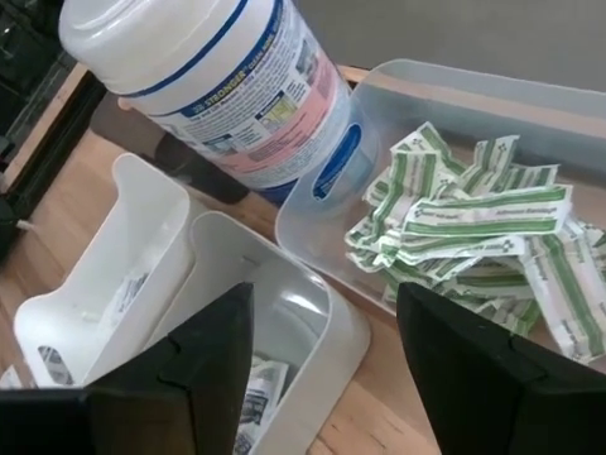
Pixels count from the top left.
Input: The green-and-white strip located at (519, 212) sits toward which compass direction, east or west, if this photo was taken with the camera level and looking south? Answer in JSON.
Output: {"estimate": "west"}
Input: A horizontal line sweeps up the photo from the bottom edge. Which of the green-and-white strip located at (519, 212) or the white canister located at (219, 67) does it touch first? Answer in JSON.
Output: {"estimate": "the green-and-white strip"}
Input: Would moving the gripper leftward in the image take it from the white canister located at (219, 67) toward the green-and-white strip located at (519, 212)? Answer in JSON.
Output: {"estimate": "no"}
